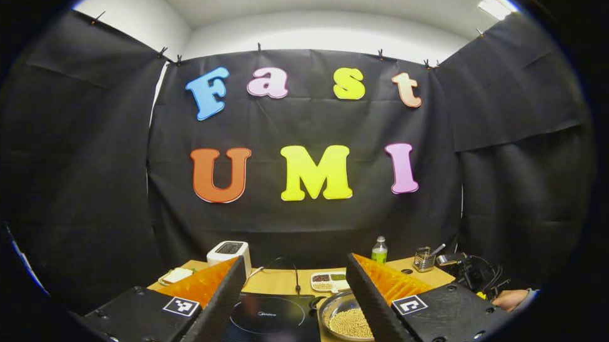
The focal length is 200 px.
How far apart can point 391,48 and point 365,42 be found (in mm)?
223

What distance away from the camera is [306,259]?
885mm

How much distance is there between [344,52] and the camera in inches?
41.53

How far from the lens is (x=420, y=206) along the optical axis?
3.075ft

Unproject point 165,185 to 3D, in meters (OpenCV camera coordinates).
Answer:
(-0.742, 0.085, 0.883)

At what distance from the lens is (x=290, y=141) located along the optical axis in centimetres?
96.7

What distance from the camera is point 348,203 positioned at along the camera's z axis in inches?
36.50

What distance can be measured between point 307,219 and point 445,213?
795 millimetres

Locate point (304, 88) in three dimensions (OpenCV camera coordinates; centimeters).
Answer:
(0.3, -51.6, 101.3)

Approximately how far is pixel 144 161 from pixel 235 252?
769mm

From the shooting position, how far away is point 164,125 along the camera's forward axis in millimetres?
923

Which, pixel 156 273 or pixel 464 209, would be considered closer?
pixel 156 273

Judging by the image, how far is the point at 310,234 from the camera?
0.899 meters

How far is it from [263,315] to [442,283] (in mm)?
633

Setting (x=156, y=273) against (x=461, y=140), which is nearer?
(x=156, y=273)

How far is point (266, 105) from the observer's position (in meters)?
0.983

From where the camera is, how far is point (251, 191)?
3.047 feet

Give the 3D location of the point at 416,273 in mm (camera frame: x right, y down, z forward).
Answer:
(474, 484, 633)

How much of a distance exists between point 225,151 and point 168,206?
0.466 meters

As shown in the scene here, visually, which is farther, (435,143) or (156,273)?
(435,143)

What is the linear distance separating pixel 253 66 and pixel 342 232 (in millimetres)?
1162
